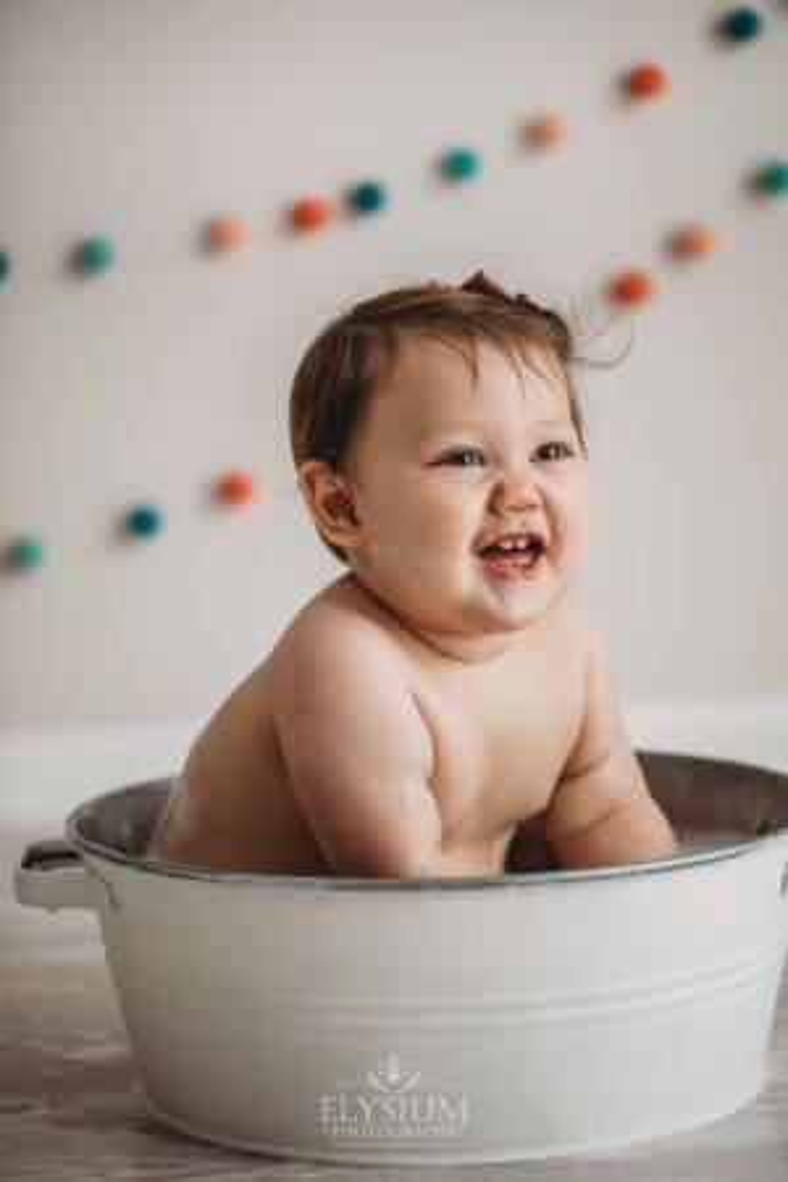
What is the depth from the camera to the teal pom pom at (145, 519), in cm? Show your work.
Opposite edges: (123, 521), (162, 521)
Actual size across the view ≈ 2.5 cm
Size in pixels = 162 - 123 = 39 px
Focal length ≈ 2510 px
Depth = focal length · actual size / size in pixels = 2510 · 2.5 / 39 = 160.9 cm
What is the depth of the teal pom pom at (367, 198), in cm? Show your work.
Opposite edges: (347, 198), (387, 198)
Actual size across the view ≈ 2.7 cm
Size in pixels = 387 - 347 = 40 px
Depth = focal length · actual size / size in pixels = 2510 · 2.7 / 40 = 169.4 cm
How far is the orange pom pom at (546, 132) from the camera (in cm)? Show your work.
Opposite edges: (527, 131), (566, 131)
Actual size across the view ≈ 2.6 cm
Size in pixels = 566 - 527 = 39 px
Depth = focal length · actual size / size in pixels = 2510 · 2.6 / 39 = 167.3 cm
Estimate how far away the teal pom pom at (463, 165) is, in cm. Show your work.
Opposite edges: (441, 165), (480, 165)
Actual size across the view ≈ 2.6 cm
Size in pixels = 480 - 441 = 39 px
Depth = focal length · actual size / size in pixels = 2510 · 2.6 / 39 = 167.3 cm
